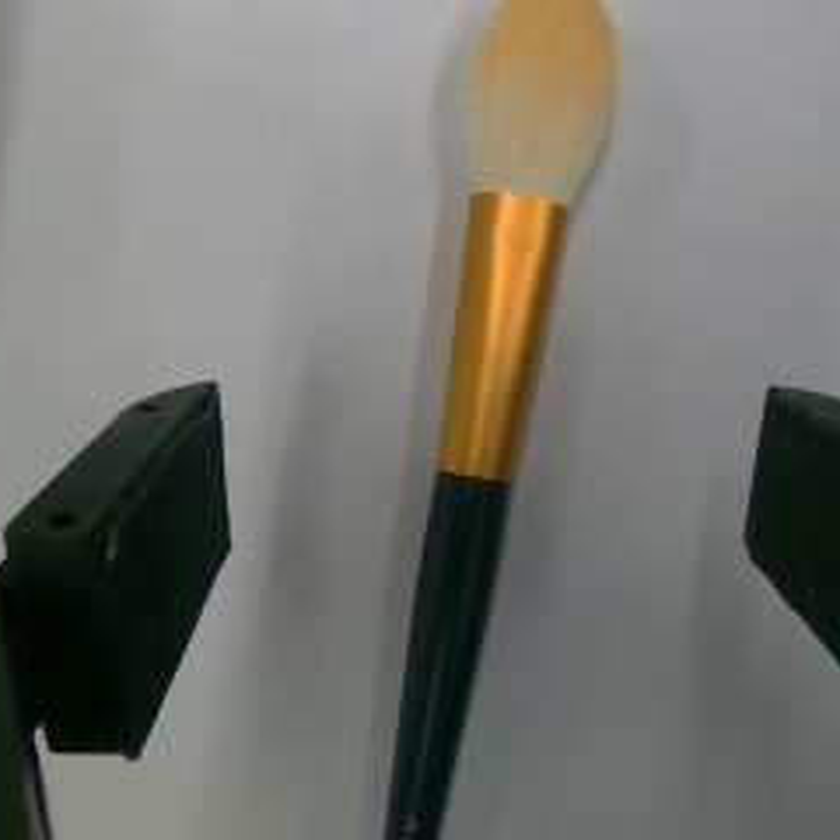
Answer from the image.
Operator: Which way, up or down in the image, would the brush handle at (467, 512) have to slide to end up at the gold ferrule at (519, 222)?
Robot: Up
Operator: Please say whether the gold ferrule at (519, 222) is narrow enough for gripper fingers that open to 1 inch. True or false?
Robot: True
